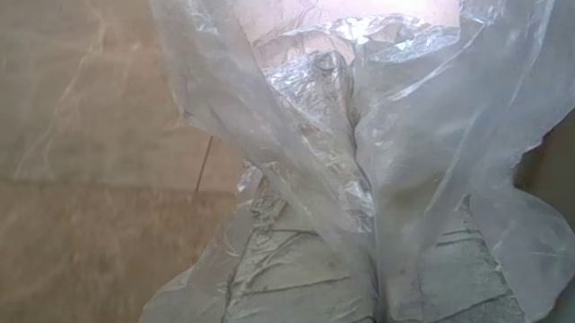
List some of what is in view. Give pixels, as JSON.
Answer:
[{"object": "trash bag", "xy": [375, 51]}]

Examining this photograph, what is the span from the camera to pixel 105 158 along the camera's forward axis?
102.1 cm

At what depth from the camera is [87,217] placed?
94.4 centimetres

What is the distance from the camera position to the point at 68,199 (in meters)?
0.97

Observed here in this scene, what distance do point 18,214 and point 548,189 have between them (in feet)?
2.69

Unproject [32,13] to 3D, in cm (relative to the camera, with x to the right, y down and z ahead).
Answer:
(-57.7, -33.5, 130.3)

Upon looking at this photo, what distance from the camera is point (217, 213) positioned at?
93.2 centimetres

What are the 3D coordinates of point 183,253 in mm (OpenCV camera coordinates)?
(-156, 135, 893)

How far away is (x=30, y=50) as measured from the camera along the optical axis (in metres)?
1.22

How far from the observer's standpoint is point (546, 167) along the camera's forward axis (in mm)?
418

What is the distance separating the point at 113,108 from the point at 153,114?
0.08 m

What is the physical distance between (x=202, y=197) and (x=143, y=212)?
96mm

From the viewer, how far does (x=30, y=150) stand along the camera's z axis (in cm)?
104.3

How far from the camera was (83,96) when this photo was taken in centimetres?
112.1

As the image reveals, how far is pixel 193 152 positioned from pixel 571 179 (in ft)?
2.29
